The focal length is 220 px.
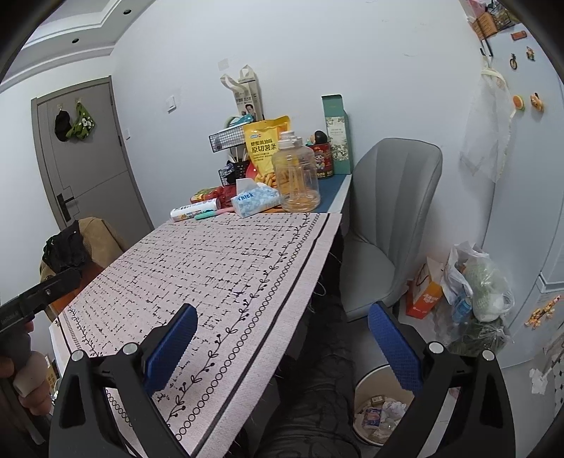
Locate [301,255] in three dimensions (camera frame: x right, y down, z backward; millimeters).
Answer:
(40, 28, -438)

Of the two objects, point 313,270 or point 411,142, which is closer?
point 313,270

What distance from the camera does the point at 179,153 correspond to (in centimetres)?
129.9

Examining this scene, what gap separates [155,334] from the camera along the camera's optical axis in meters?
0.07

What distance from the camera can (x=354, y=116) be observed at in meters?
0.80

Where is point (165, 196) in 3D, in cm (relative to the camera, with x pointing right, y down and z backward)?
(-97.5, -37.7, -159.7)

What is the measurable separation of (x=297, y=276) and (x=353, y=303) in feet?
1.22

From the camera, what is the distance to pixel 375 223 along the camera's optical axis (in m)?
0.87

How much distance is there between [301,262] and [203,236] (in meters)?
0.34

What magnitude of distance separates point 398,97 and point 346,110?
248mm

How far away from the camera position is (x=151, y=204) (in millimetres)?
1747

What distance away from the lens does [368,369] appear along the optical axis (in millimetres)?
819

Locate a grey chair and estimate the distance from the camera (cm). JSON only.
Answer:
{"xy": [388, 218], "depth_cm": 78.5}

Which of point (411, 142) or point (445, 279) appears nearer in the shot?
point (411, 142)

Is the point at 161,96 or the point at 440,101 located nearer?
the point at 440,101

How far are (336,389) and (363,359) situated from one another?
0.66 m

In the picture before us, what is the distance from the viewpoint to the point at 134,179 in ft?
5.47

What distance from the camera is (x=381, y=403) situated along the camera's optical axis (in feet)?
1.73

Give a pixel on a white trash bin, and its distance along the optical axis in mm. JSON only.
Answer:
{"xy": [382, 405], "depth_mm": 516}
